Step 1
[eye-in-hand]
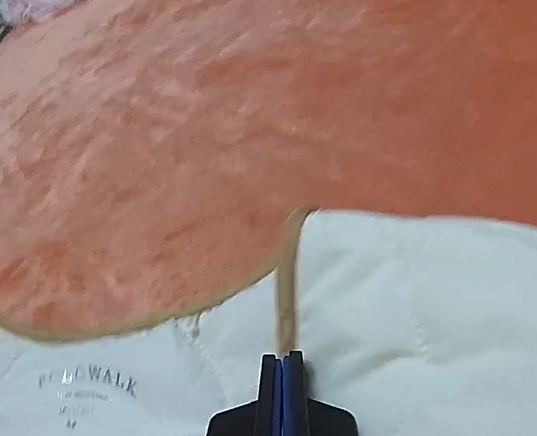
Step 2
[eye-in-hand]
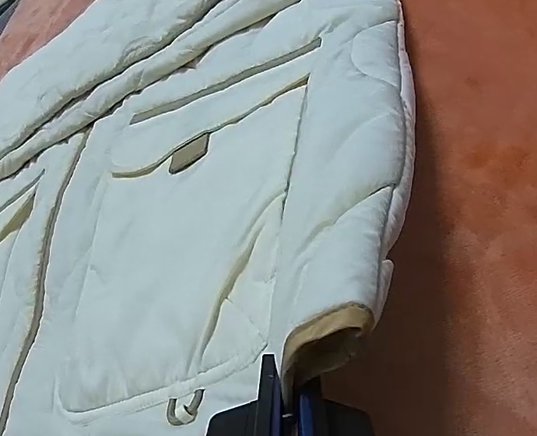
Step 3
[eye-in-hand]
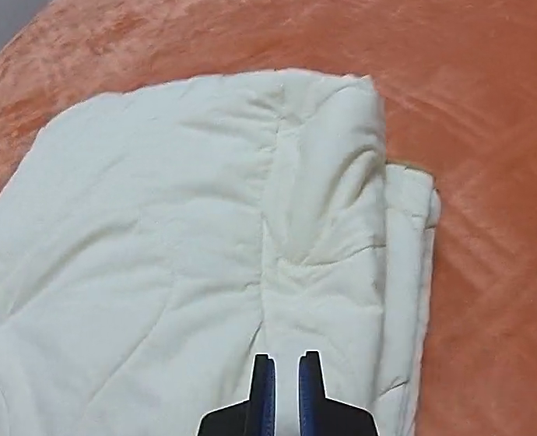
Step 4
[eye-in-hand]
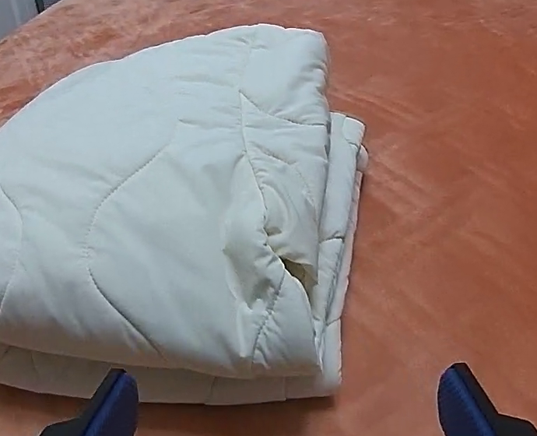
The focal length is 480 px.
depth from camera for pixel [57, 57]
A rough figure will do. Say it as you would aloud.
sixty-eight centimetres
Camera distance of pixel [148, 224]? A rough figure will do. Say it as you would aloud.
twenty-one centimetres
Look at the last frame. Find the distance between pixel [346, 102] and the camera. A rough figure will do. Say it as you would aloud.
forty-nine centimetres
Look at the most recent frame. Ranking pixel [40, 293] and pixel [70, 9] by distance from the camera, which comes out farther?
pixel [70, 9]
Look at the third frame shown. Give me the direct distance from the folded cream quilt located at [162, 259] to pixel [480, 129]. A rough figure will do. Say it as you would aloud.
twenty-nine centimetres
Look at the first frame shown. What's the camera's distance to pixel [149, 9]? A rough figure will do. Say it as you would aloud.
fifty-two centimetres
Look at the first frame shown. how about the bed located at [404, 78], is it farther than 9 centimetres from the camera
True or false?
true
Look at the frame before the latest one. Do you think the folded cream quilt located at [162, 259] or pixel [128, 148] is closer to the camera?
the folded cream quilt located at [162, 259]
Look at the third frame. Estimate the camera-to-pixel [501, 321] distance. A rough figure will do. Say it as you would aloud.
twenty-six centimetres
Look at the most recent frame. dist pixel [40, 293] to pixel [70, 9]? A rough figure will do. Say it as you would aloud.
ninety centimetres
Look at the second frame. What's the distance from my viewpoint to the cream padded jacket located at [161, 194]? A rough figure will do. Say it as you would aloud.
twenty-six centimetres
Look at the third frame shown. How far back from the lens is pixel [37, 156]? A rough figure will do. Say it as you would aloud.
twenty-nine centimetres
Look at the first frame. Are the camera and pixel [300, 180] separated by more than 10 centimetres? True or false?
true
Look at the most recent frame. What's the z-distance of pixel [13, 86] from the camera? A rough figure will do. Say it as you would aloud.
sixty-one centimetres
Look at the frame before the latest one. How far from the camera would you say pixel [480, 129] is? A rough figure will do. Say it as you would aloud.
thirty-seven centimetres
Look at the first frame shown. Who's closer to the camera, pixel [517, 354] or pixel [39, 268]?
pixel [517, 354]
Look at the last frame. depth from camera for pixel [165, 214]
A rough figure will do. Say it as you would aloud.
twenty-one centimetres
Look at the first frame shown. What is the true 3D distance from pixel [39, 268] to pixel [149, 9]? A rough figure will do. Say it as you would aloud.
forty centimetres
